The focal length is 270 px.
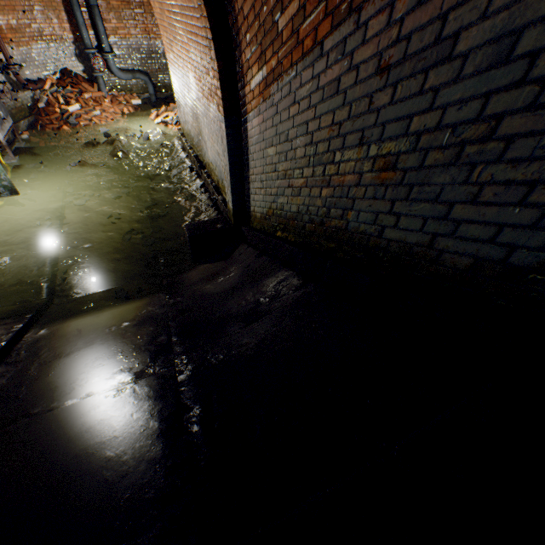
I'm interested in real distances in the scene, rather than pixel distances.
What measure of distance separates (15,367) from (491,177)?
155 inches

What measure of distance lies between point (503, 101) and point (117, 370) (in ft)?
9.72

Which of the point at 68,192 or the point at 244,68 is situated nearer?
the point at 244,68

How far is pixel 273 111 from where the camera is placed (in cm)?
258

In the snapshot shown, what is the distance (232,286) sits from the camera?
322 centimetres

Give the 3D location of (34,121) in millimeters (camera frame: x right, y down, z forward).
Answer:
(-7281, -4624, 8336)

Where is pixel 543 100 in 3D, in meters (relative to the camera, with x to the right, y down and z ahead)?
(0.90, -0.58, 0.91)

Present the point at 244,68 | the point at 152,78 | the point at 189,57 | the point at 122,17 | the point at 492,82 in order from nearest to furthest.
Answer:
1. the point at 492,82
2. the point at 244,68
3. the point at 189,57
4. the point at 122,17
5. the point at 152,78

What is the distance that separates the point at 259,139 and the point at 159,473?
10.1 feet

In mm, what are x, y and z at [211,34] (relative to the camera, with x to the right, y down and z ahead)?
(-608, -2376, 2721)

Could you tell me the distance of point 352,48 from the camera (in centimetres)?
154

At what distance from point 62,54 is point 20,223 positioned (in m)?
7.15

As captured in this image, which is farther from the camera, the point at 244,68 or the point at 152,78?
the point at 152,78

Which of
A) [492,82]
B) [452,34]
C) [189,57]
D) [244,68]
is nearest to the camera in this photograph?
[492,82]

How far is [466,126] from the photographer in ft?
3.74

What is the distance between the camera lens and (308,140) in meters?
2.20

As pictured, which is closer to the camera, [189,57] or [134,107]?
[189,57]

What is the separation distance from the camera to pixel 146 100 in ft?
33.1

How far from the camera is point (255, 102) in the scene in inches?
113

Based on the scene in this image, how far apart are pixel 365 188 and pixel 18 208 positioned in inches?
279

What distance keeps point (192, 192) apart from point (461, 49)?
571 centimetres

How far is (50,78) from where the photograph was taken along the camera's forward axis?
850 cm

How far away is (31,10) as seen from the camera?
304 inches
